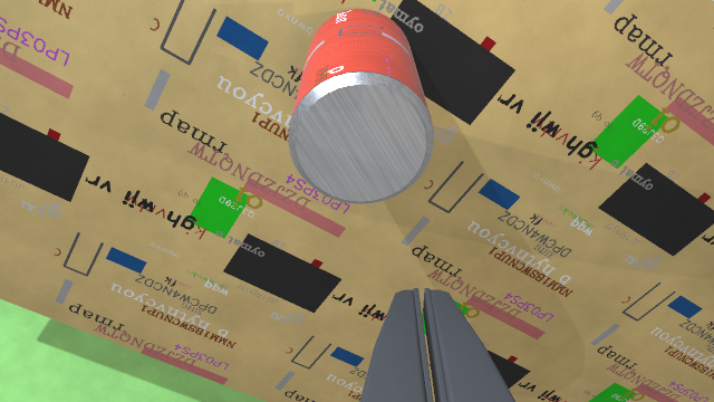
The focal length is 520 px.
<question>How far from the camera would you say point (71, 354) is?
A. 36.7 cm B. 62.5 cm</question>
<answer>B</answer>
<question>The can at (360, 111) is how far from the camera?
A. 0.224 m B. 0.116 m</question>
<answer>A</answer>
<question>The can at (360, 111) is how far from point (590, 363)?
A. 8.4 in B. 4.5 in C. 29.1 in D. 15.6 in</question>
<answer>D</answer>
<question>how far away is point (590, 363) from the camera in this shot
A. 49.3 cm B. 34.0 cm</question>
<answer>A</answer>
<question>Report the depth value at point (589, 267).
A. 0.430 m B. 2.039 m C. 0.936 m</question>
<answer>A</answer>
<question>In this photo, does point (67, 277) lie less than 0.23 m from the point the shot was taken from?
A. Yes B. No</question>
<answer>B</answer>
